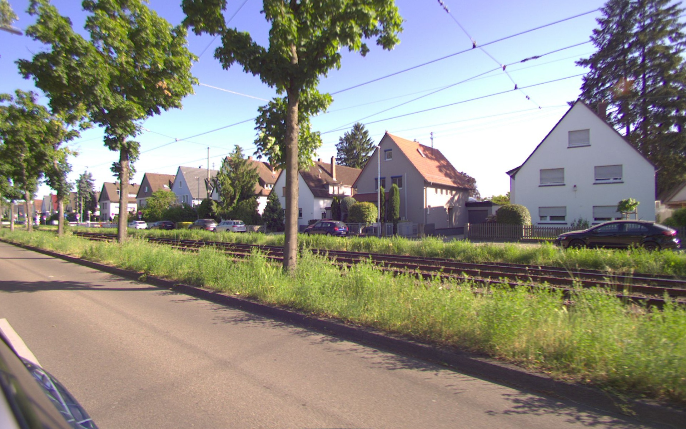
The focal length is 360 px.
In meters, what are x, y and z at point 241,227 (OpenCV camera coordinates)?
(-9.94, 1.42, 36.76)

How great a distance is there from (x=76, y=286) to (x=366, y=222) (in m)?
23.8

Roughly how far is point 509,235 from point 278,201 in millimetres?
26625

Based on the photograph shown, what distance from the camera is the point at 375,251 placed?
15307mm

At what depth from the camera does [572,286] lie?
8.32 meters

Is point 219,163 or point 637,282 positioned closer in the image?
point 637,282

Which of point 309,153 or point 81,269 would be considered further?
point 81,269

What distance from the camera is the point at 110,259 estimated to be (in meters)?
11.8

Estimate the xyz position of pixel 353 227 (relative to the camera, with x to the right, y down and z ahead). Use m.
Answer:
(1.42, 1.19, 31.61)

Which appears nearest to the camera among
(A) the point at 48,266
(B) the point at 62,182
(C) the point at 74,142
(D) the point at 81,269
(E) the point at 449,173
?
(D) the point at 81,269

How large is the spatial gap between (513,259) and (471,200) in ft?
118

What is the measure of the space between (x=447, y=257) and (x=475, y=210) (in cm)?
2851

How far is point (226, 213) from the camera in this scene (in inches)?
1690

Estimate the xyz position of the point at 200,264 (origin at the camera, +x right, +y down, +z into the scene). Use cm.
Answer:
(-323, 117, 837)

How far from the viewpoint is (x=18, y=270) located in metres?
11.2

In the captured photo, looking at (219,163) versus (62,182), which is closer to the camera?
(62,182)

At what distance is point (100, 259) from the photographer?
11.8 m

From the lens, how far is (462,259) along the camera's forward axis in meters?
12.5

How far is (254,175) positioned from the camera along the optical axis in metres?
47.8

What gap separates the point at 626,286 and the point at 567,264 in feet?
9.81

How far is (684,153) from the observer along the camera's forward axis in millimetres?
35797

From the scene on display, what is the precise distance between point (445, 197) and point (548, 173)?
35.6 ft

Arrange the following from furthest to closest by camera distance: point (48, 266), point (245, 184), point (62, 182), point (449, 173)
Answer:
point (245, 184) → point (449, 173) → point (62, 182) → point (48, 266)
